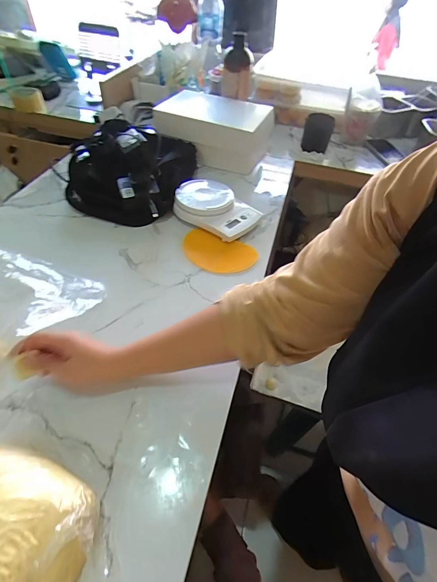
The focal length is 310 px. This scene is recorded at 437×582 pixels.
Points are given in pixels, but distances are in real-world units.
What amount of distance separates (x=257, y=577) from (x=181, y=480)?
420 mm

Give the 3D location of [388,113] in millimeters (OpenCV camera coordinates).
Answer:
(539, -563, 978)

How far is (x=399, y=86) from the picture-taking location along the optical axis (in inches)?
41.99

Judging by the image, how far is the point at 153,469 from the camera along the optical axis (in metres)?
0.373

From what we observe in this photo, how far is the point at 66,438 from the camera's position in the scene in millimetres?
386

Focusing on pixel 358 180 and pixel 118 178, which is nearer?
pixel 118 178

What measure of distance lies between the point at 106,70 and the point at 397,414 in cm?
134.6

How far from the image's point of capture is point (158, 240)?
64.5cm

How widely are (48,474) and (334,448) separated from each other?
0.966 feet

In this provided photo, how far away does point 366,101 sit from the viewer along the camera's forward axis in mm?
941

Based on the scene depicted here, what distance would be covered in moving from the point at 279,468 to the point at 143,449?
2.929 ft

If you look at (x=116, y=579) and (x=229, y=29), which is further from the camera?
(x=229, y=29)

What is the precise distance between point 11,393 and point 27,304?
5.03 inches

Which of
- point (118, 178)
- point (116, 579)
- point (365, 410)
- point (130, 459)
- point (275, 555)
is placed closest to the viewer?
point (365, 410)

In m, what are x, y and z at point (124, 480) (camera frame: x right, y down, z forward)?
(-0.110, 0.221, 0.361)

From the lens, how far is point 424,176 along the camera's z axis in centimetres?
22.7

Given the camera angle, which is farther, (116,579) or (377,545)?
(116,579)

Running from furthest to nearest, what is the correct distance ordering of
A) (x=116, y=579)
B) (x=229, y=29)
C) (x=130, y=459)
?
(x=229, y=29)
(x=130, y=459)
(x=116, y=579)

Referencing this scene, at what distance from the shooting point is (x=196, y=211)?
0.644 m

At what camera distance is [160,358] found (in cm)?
39.5

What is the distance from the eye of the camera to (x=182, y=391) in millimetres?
435

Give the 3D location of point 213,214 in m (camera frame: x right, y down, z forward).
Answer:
(-0.010, -0.161, 0.652)

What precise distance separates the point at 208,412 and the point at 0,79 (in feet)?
4.476
